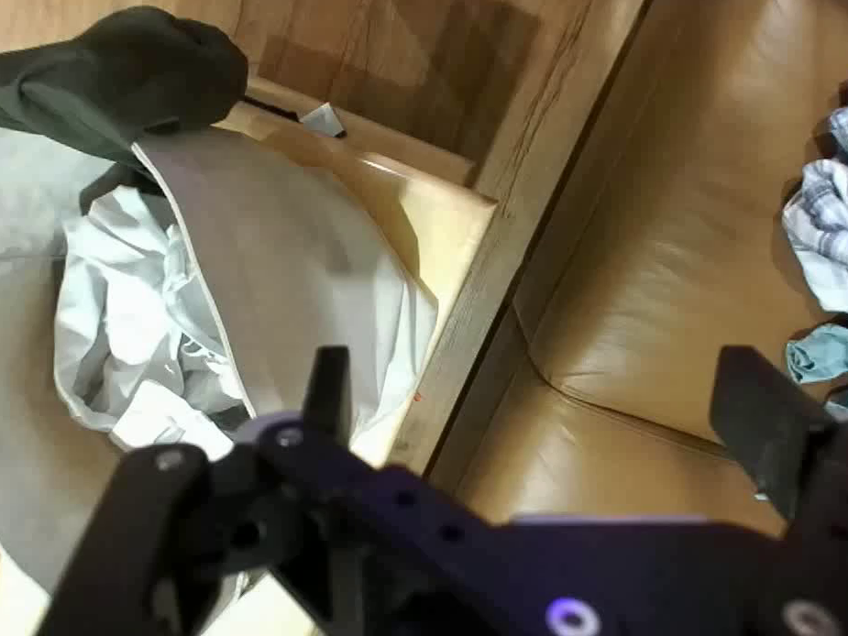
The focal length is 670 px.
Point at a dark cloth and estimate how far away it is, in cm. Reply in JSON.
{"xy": [114, 81], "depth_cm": 50.6}
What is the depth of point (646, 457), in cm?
97.8
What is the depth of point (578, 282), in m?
0.96
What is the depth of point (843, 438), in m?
0.12
